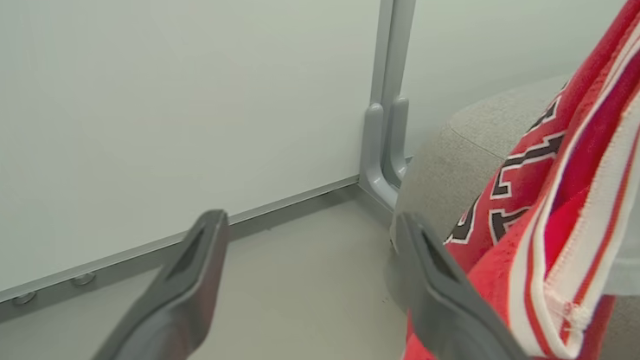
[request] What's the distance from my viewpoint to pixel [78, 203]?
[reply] roughly 60.7 centimeters
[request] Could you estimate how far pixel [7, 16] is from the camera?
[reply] roughly 47.3 centimeters
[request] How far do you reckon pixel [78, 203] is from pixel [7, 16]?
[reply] roughly 25.9 centimeters
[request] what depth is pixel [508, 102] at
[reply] roughly 59.4 centimeters
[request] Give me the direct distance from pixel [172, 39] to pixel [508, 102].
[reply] roughly 46.7 centimeters
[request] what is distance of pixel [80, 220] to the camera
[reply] roughly 61.8 centimeters
